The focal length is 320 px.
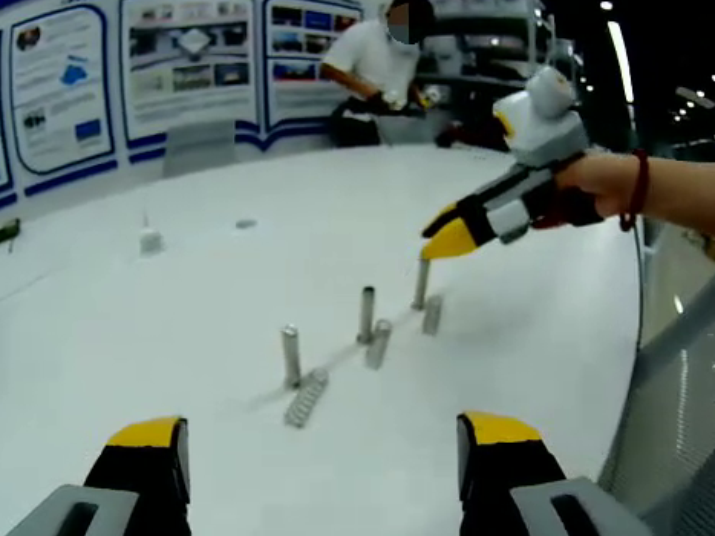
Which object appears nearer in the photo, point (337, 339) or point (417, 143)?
point (337, 339)

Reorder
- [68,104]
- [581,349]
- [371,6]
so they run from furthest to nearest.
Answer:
[371,6], [68,104], [581,349]

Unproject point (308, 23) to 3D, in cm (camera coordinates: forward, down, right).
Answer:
(200.2, -191.6, -31.8)

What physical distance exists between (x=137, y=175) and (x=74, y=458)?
6.964 feet

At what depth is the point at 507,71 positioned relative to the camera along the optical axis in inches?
77.66

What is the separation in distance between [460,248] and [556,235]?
45.0 centimetres

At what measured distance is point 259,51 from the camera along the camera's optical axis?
6.159 ft

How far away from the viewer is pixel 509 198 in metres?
0.237

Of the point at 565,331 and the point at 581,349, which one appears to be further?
the point at 565,331

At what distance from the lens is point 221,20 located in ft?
5.190

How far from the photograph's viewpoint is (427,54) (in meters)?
2.439

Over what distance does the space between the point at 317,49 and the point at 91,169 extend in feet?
6.264

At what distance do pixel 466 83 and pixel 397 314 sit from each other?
267.2 cm

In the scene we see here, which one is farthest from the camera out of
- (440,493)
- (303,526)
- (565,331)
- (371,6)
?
(371,6)

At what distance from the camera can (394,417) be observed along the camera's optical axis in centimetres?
22.8

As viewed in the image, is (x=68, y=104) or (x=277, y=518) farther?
(x=68, y=104)

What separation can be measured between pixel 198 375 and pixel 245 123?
2258 mm

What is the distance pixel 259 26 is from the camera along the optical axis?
1.780 meters

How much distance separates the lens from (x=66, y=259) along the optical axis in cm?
41.0

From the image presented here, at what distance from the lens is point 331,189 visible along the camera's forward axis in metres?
0.759

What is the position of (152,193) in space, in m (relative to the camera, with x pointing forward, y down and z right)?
(0.754, -0.209, -0.563)

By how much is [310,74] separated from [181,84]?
1026mm

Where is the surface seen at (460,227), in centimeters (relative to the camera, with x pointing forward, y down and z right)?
(26.2, -3.4, 8.7)
